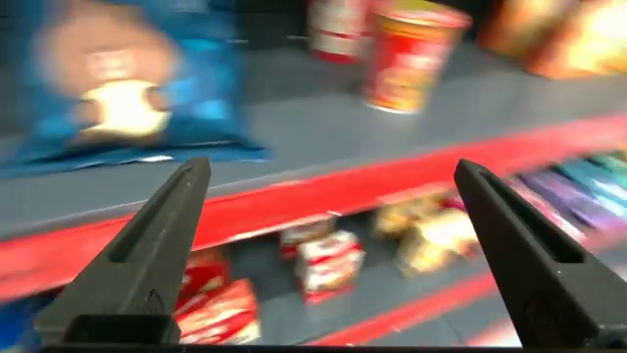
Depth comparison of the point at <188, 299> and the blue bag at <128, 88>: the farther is the point at <188, 299>.
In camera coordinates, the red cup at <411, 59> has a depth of 33.2 cm.
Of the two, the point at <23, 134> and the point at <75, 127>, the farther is the point at <23, 134>.
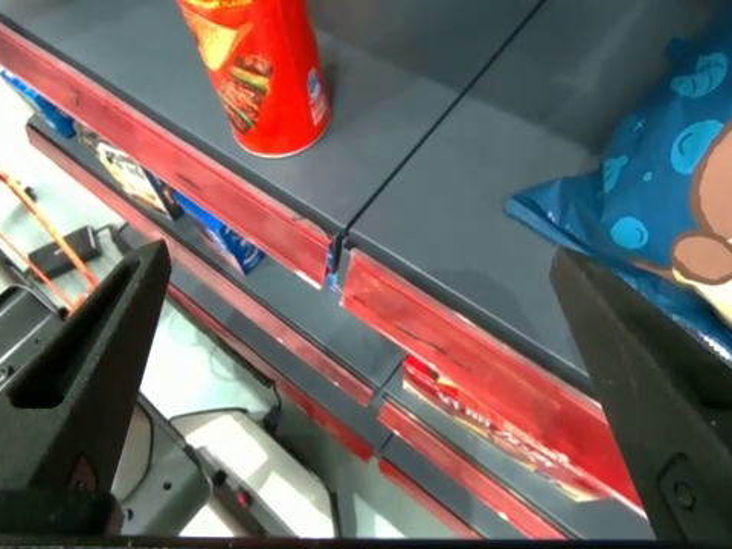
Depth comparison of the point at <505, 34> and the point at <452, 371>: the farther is the point at <505, 34>.
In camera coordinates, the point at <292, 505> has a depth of 91.4 cm.
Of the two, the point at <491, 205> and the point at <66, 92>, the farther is the point at <66, 92>.
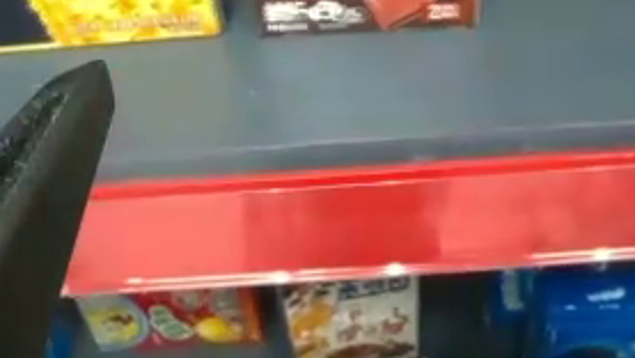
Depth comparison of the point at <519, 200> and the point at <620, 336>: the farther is the point at <620, 336>.
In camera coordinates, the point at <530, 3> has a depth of 31.3 cm.
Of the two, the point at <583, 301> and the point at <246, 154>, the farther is the point at <583, 301>.
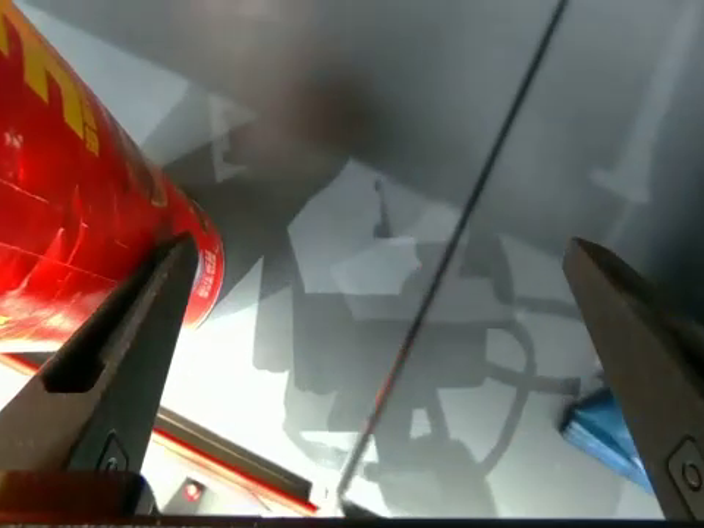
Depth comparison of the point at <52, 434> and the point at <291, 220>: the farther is the point at <291, 220>.
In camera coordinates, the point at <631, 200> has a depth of 21.7 cm.
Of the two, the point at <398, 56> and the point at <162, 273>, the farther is the point at <398, 56>.
